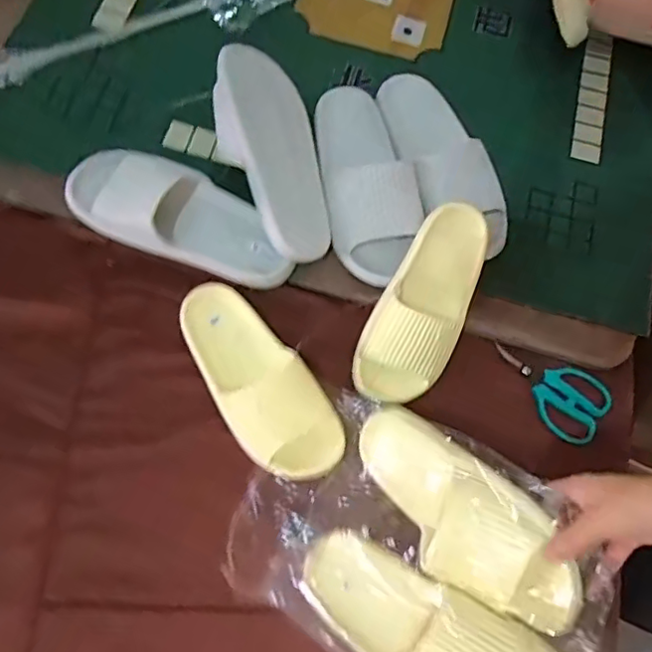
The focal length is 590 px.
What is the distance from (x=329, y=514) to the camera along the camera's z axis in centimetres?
62.1

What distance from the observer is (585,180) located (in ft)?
2.58

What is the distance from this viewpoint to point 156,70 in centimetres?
77.4

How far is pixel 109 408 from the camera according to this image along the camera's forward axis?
0.65m

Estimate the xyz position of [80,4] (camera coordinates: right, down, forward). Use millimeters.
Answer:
(-339, -444, 824)

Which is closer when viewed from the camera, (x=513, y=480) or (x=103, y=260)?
(x=513, y=480)

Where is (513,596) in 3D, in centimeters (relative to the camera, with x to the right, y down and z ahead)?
(15.9, 23.0, 49.4)

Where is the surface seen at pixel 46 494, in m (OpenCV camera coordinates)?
(-0.291, 0.175, 0.623)

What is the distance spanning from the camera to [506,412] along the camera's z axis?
687mm

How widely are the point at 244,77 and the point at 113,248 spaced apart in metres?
0.25

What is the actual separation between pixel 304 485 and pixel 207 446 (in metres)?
0.11

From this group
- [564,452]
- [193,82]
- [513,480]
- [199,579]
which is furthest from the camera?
[193,82]

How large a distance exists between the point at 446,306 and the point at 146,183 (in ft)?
1.23

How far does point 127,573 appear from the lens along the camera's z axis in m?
0.60

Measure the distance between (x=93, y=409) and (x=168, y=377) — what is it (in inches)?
3.34

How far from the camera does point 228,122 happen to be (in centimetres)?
67.6

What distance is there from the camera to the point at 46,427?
2.111ft

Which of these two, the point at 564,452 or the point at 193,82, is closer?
the point at 564,452

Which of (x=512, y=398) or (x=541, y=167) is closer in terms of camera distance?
(x=512, y=398)

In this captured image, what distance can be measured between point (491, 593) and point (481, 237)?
38.0 cm

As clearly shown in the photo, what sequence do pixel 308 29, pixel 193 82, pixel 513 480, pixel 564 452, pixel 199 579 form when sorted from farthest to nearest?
pixel 308 29 → pixel 193 82 → pixel 564 452 → pixel 199 579 → pixel 513 480

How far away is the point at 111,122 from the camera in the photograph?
0.76 m

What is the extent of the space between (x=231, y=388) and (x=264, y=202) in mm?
214
